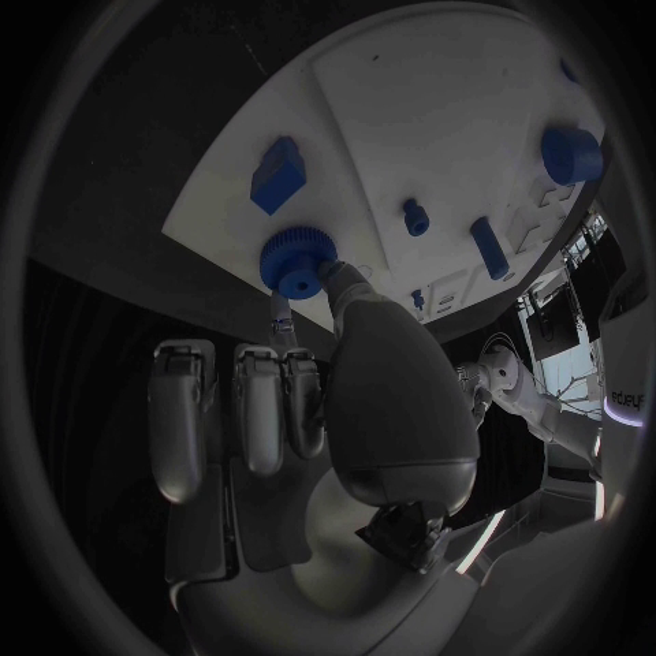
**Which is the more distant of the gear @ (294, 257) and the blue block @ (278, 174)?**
As for the gear @ (294, 257) and the blue block @ (278, 174), the farther away is the gear.

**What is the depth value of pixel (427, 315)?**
From where the picture was taken, pixel (427, 315) is about 29.3 cm away.

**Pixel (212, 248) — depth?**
The z-distance from the camera to pixel (212, 248) is 11.2 cm.

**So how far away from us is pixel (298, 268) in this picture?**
The distance from the camera to pixel (298, 268) is 11.9 cm.

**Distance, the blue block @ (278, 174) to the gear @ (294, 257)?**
From the blue block @ (278, 174) to the gear @ (294, 257) it is 6.1 cm.

